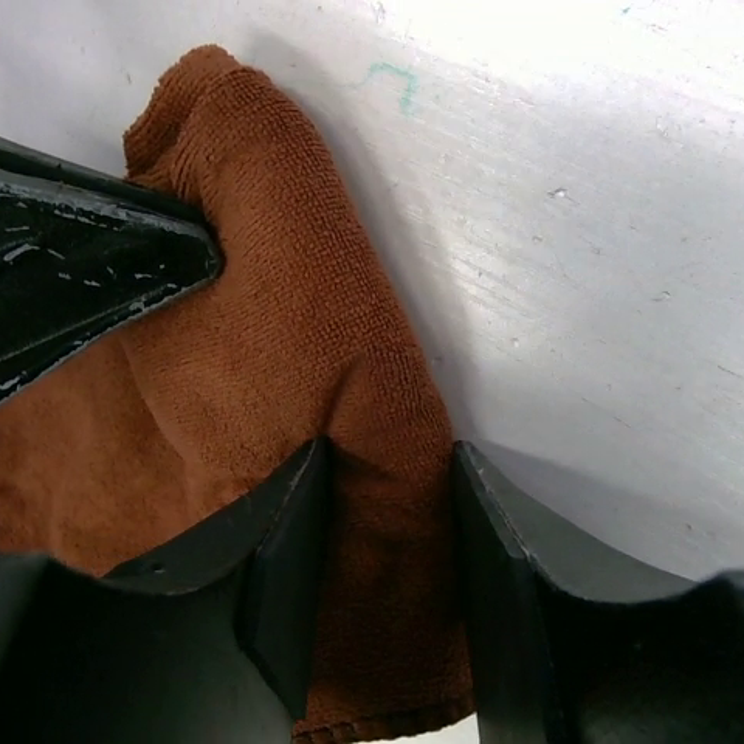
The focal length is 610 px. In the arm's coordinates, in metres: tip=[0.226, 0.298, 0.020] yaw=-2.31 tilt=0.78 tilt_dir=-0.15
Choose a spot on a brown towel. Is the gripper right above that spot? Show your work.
Brown towel: pixel (177, 411)
Spot straight below the gripper: (389, 455)
Gap right in the image: about -0.056 m
Gap up in the image: about 0.007 m
Image right, in the arm's axes = (cos(yaw), sin(yaw)) = (cos(-2.31), sin(-2.31)) = (-0.674, -0.739)
Image up, in the arm's axes = (-sin(yaw), cos(yaw)) = (0.739, -0.674)
Move = gap right * image right + gap up * image up = -0.056 * (-0.674, -0.739) + 0.007 * (0.739, -0.674) = (0.043, 0.037) m
Goal = tip + move = (0.226, 0.298) + (0.043, 0.037) = (0.269, 0.335) m
Distance to move = sqrt(0.043^2 + 0.037^2) = 0.057 m
Lined up (within 0.02 m)? 0.057 >= 0.02, so no
